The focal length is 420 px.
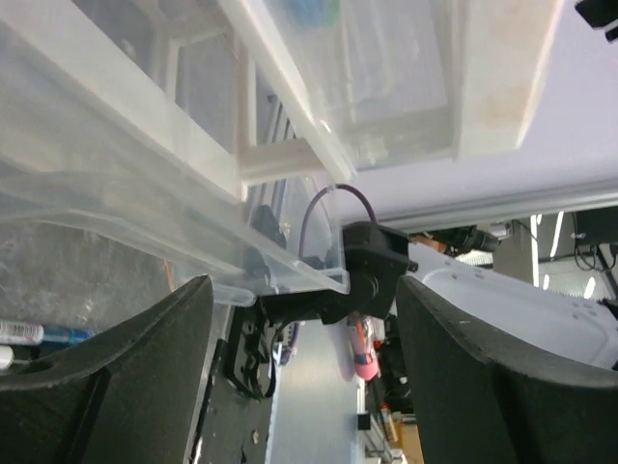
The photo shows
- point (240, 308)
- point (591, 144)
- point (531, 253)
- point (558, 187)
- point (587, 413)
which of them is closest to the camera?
point (587, 413)

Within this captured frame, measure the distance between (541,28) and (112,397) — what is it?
151 millimetres

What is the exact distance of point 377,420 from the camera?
788mm

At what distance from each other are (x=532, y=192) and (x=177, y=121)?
0.635 meters

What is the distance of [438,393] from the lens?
10.1 centimetres

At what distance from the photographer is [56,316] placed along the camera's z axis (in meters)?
0.200

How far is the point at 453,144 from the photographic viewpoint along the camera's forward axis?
20.3 cm

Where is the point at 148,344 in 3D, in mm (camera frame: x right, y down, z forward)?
(-34, 24, 88)

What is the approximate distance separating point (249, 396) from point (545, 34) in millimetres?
345

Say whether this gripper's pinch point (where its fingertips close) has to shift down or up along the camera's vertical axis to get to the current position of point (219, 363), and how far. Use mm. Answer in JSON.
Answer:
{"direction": "down", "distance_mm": 86}

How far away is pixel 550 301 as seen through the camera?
362mm

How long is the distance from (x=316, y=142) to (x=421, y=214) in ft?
1.915

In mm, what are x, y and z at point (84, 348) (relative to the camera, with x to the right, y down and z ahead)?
(-46, 24, 85)

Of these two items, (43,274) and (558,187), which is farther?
(558,187)

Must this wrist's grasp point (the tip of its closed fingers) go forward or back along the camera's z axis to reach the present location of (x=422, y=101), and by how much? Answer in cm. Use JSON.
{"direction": "forward", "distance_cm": 3.1}

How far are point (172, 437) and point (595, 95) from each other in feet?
2.075

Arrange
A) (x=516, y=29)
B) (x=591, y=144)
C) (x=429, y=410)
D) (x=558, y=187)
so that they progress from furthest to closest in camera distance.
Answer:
(x=558, y=187), (x=591, y=144), (x=516, y=29), (x=429, y=410)

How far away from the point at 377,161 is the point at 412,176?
0.491 metres

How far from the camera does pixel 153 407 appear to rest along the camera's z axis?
91mm

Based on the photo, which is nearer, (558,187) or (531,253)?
(558,187)

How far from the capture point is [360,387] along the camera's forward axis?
0.825 m

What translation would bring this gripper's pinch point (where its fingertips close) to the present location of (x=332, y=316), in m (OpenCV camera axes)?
(0.023, 0.056, 0.224)

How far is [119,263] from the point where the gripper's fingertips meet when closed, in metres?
0.147

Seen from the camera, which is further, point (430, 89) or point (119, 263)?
point (119, 263)

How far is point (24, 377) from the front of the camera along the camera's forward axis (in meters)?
0.066

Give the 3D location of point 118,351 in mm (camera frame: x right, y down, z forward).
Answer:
(-38, 24, 83)

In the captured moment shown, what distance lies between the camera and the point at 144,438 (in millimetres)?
86
